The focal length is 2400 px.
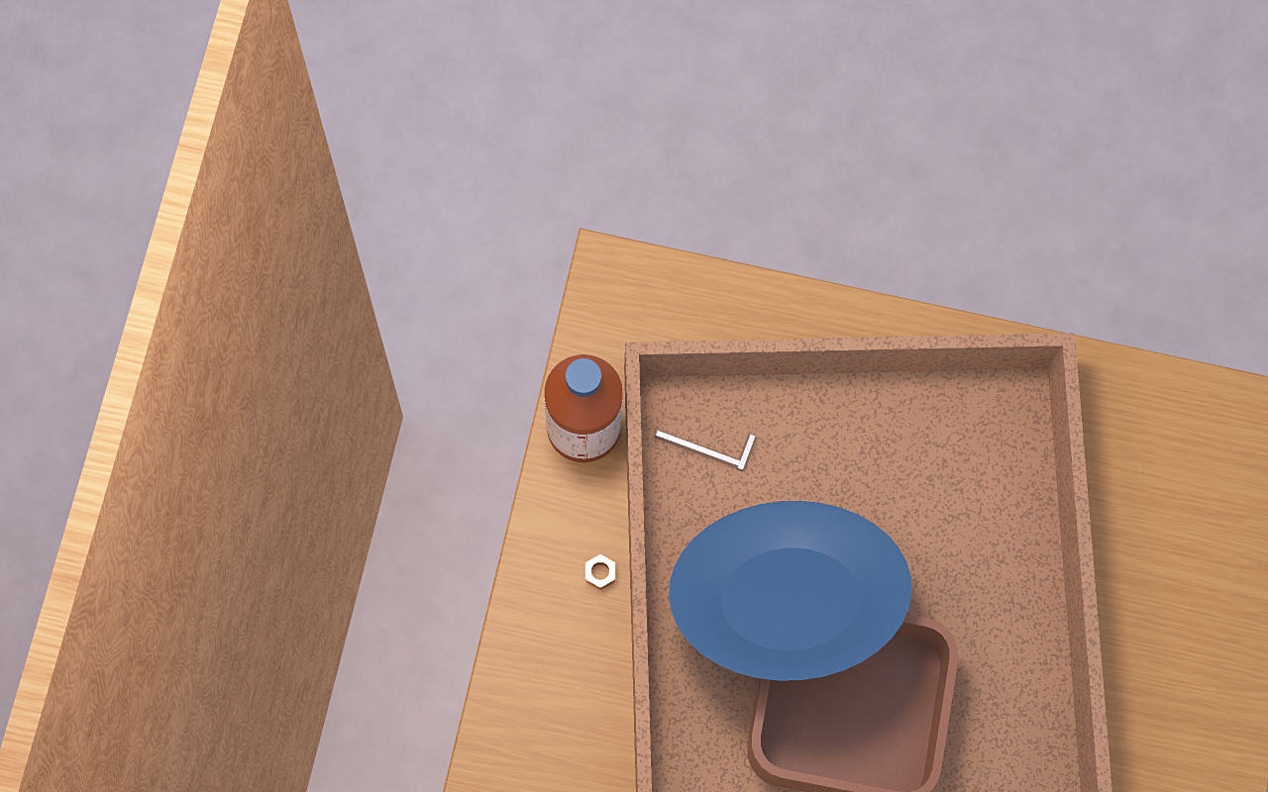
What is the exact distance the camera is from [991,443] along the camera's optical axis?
218.0 centimetres

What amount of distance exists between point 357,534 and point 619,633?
2.805ft

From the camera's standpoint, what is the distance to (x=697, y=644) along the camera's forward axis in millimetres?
2022

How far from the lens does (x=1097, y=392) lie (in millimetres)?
2198

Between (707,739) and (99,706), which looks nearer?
(99,706)

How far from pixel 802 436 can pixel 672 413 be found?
121mm

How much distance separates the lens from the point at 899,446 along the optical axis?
2.178 m

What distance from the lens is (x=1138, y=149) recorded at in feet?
10.570

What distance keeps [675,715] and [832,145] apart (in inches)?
50.76

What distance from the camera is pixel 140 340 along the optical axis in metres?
1.701

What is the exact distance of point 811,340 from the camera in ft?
6.983

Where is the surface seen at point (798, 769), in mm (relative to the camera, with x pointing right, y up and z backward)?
(144, -326, -2093)

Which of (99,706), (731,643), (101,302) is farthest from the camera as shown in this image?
(101,302)

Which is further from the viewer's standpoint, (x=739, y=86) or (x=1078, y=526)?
(x=739, y=86)

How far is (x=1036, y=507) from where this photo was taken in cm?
216.5

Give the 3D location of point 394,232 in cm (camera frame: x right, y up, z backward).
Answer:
(-31.6, 21.7, -317.0)

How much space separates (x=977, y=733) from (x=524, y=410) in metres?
1.127
